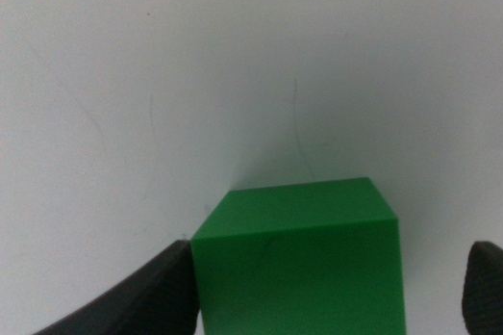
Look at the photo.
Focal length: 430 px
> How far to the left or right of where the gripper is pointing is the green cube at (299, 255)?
8 millimeters to the left, roughly.
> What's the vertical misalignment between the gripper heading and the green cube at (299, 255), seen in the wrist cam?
Should be 16 millimeters up.
